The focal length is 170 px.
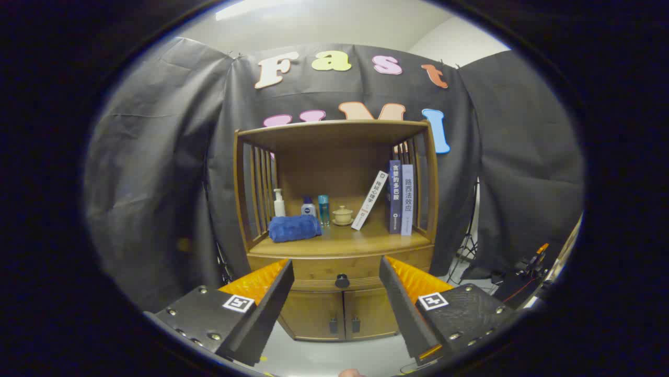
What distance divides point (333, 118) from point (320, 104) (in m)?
0.115

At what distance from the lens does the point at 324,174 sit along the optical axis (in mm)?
759

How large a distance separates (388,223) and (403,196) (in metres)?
0.159

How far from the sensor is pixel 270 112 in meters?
0.750

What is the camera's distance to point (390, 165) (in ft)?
1.714

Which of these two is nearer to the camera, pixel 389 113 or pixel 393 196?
pixel 393 196

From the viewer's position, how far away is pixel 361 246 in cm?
46.3

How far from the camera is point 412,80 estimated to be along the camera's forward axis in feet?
2.604

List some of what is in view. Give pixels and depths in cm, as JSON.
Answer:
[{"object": "wooden cabinet", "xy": [334, 313], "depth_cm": 44.2}, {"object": "folded blue towel", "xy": [294, 228], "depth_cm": 52.1}, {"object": "round dark knob", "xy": [342, 281], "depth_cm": 40.4}, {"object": "countertop", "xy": [345, 240], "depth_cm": 52.2}, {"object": "slatted wooden hutch", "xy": [334, 131], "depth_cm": 46.7}, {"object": "white pump bottle", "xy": [279, 203], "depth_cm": 66.6}]

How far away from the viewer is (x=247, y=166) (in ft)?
2.333

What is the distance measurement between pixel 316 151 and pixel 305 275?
0.579 meters

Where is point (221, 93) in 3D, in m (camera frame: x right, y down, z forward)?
(-0.663, -0.660, 0.620)

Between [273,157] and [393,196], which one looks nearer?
[393,196]

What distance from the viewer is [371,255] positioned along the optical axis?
0.420 m

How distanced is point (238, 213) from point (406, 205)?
0.489 m

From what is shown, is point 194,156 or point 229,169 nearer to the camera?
point 194,156

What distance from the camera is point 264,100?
0.736 m

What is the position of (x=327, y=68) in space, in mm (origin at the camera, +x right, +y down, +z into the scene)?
(-65, -872, 746)
